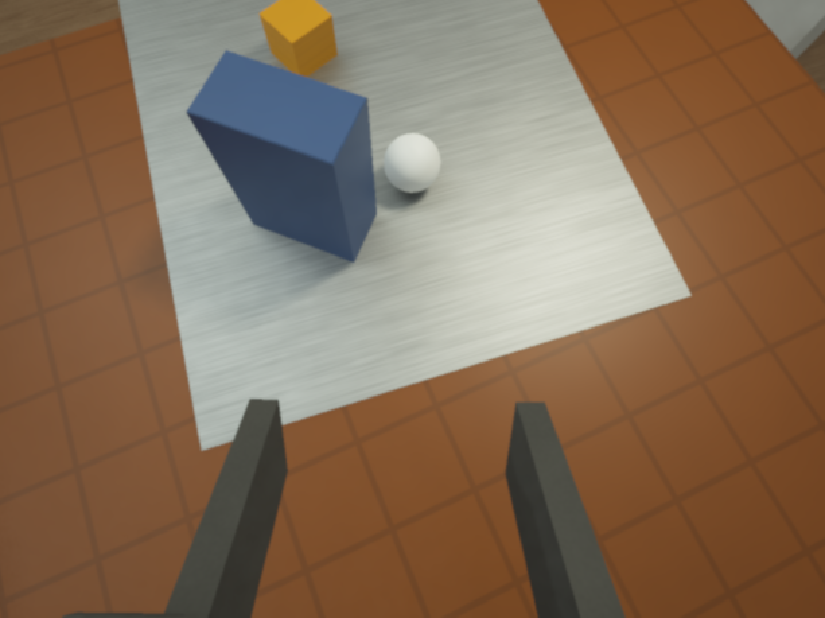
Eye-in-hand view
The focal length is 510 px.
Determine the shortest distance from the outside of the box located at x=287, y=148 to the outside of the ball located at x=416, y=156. 0.02 m
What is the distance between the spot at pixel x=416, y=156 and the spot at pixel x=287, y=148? 0.13 m
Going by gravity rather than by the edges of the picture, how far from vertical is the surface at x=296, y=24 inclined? 90°
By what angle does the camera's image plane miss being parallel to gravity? 73°
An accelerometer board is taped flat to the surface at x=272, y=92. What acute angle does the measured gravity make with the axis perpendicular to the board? 0°
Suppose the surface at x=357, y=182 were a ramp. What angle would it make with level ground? 90°
